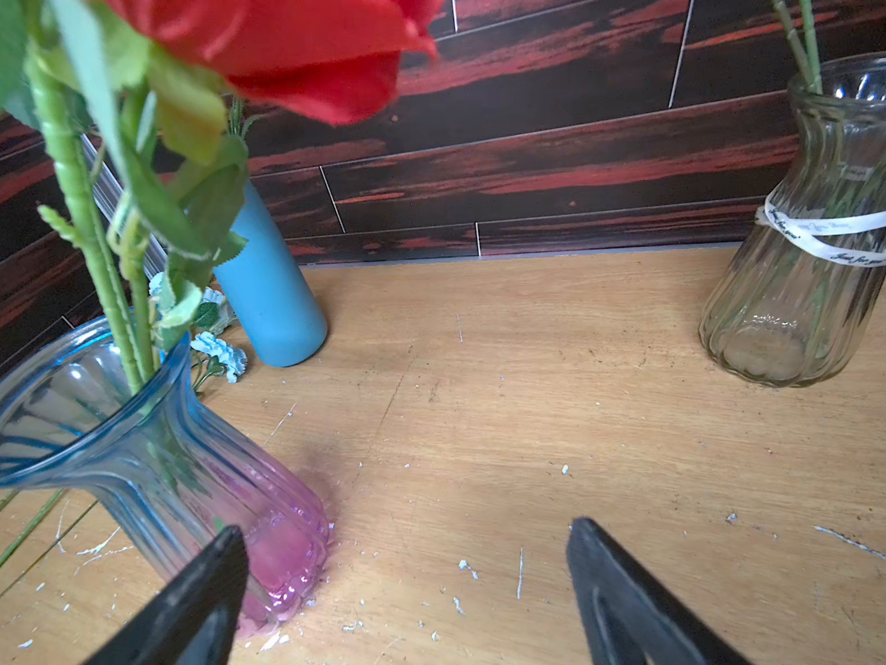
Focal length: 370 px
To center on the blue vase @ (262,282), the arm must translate left.
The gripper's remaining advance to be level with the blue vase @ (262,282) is 13.4 in.
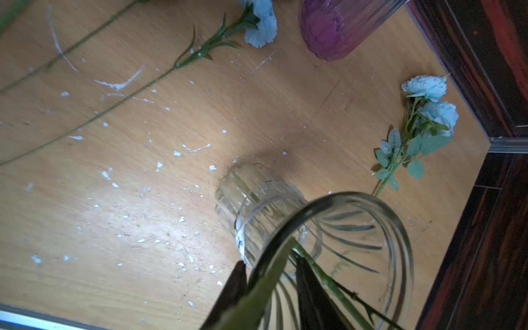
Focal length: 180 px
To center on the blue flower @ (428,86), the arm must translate right.
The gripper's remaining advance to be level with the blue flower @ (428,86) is 12.7 in.
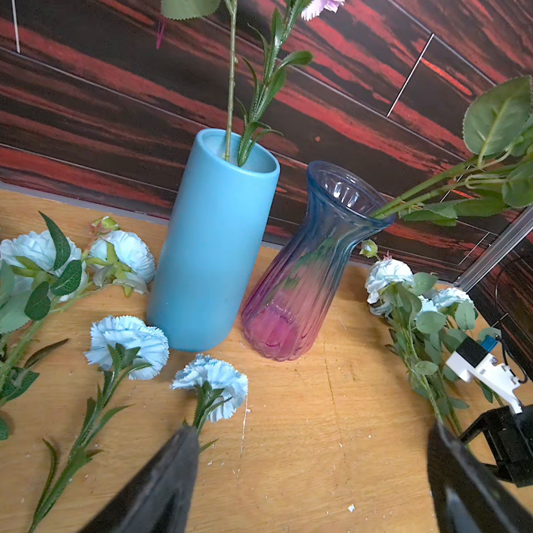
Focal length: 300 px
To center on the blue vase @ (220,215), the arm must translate left.
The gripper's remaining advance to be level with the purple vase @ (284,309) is 8.7 in.
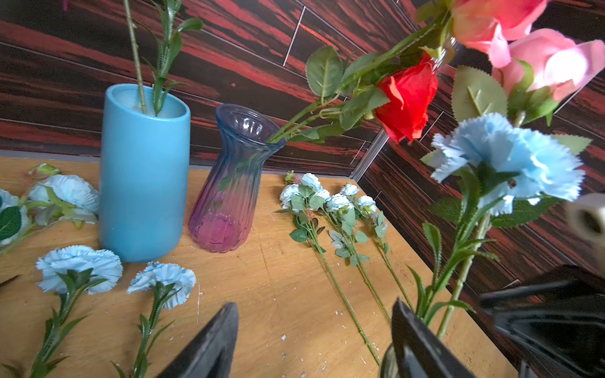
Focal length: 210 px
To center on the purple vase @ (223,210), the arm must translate left.
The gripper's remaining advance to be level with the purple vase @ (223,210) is 8.5 in.
